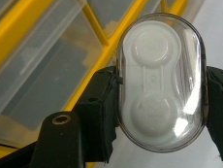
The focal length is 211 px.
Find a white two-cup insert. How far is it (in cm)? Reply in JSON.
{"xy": [160, 81], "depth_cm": 8.3}
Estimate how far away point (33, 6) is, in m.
0.124
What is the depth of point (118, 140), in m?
0.291
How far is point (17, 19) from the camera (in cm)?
11.9
